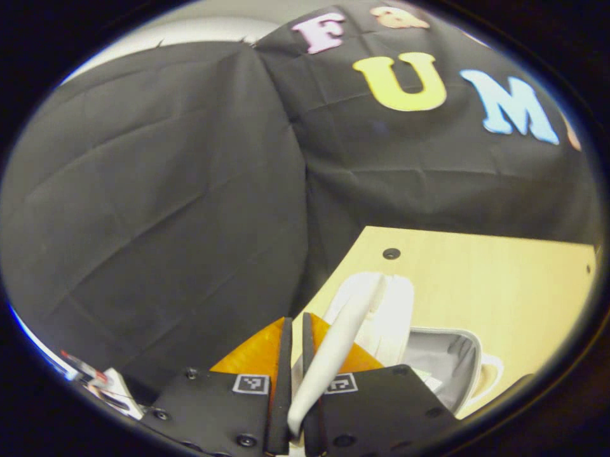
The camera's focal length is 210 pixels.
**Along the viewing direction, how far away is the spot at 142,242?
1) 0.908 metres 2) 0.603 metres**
2

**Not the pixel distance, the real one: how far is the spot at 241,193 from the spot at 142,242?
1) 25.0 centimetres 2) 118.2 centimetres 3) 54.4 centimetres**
3

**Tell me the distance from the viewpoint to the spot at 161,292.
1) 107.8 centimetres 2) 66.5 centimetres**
2

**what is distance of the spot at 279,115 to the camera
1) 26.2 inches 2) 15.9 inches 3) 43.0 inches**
3

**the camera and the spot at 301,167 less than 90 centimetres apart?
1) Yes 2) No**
2

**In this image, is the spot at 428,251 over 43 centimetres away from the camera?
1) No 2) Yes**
2

